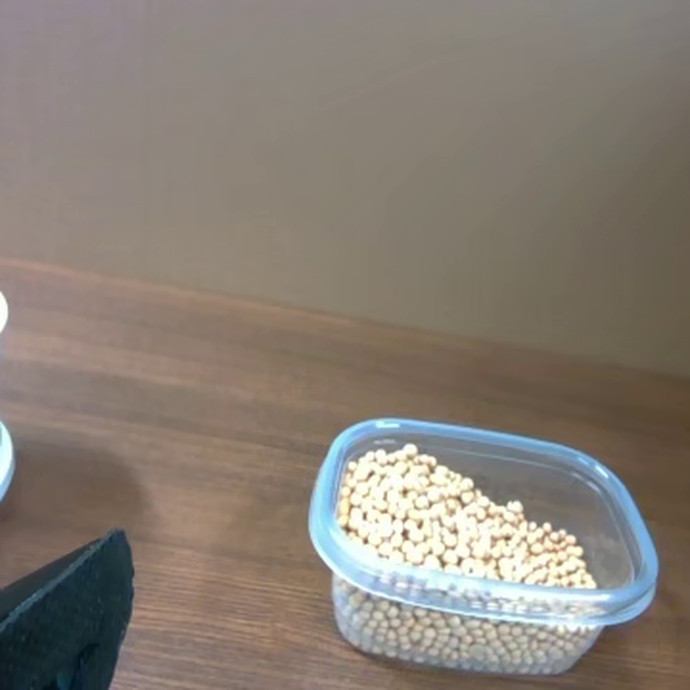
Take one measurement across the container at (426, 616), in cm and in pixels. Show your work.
Actual span ≈ 15.2 cm
Opposite edges: (311, 528), (657, 574)
Span in the image = sqrt((657 - 311)^2 + (574 - 528)^2) = 349 px
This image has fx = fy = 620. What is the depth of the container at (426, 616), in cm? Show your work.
Distance = focal length * actual span / span in the image = 620 * 15.2 / 349 = 27.0 cm
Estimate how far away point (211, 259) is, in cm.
60.6
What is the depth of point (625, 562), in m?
0.295
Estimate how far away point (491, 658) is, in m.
0.279
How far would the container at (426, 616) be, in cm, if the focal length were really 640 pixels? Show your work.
Distance = focal length * actual span / span in the image = 640 * 15.2 / 349 = 27.9 cm
